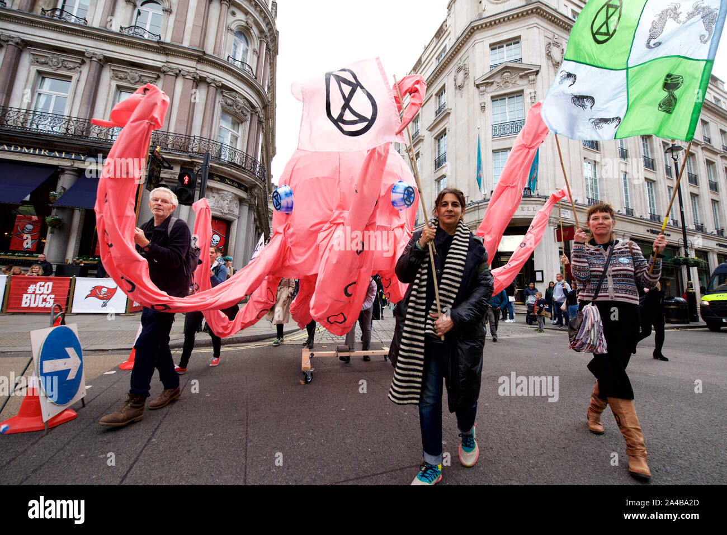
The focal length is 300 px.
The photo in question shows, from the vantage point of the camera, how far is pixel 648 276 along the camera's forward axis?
247 centimetres

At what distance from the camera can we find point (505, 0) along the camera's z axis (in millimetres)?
18828

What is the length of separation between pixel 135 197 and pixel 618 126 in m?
4.20

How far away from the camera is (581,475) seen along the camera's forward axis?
208cm

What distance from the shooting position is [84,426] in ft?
8.91

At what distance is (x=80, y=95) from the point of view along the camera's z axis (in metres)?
13.7

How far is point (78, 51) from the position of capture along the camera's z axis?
13.8m

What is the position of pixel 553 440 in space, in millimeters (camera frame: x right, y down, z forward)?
(1630, 1479, 2568)

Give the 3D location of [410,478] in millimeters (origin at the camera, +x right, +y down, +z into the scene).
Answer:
(315, 1422, 2023)

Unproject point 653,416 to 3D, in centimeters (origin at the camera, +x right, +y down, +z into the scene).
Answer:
(304, 156, 314)

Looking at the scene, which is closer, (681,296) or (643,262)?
(643,262)

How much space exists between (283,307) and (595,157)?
2179cm

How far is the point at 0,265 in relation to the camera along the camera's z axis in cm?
1188

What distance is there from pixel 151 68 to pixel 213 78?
9.20ft

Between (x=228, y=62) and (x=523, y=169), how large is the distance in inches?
681

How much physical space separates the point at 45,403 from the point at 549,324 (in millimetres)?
14944

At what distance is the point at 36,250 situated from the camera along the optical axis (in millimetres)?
13039

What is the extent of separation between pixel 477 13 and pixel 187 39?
18028 mm

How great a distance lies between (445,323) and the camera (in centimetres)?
188

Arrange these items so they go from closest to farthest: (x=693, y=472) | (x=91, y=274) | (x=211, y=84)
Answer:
1. (x=693, y=472)
2. (x=91, y=274)
3. (x=211, y=84)

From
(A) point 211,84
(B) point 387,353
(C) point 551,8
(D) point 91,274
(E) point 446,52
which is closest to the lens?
(B) point 387,353

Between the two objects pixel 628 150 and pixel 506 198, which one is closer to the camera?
pixel 506 198
